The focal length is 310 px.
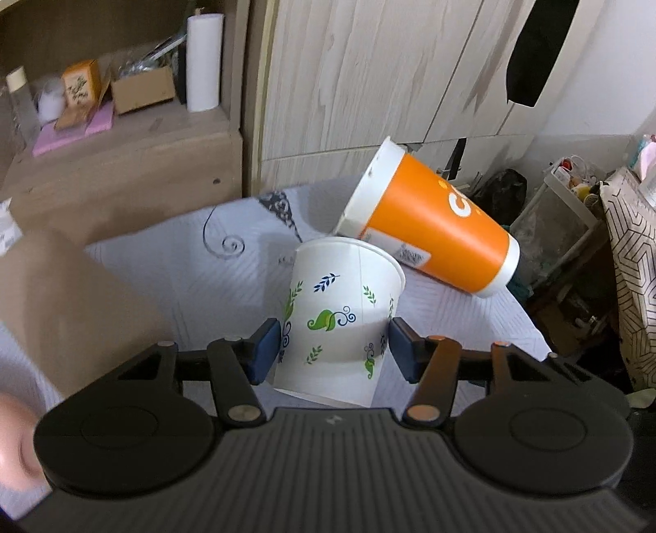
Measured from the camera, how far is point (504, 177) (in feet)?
3.436

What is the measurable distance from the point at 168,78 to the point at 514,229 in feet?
3.446

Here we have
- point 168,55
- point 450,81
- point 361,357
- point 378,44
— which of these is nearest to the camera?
point 361,357

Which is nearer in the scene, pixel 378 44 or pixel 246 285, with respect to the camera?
pixel 246 285

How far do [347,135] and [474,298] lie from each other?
1.323ft

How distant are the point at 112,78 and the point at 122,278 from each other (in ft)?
1.718

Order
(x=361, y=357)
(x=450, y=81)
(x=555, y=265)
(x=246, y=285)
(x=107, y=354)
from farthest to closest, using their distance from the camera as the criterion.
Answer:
1. (x=555, y=265)
2. (x=450, y=81)
3. (x=246, y=285)
4. (x=361, y=357)
5. (x=107, y=354)

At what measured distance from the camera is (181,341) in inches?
6.68

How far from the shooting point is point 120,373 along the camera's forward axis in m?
0.068

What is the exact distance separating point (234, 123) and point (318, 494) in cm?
53.4

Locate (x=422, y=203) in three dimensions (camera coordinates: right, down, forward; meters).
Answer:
(0.061, -0.034, 0.198)

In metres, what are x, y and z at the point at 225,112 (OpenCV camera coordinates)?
(-0.190, -0.252, 0.483)

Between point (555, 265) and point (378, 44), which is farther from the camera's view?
point (555, 265)

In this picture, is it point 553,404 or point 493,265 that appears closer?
point 553,404

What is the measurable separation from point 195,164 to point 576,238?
3.350 ft

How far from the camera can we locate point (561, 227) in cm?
75.5

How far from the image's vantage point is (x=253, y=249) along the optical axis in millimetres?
223

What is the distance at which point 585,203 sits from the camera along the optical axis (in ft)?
2.125

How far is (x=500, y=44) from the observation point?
48.6 cm

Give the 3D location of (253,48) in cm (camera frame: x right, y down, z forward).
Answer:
(-11.4, -29.9, 36.3)

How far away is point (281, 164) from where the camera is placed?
521 millimetres

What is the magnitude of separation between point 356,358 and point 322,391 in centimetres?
2.2

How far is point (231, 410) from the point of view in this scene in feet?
0.196
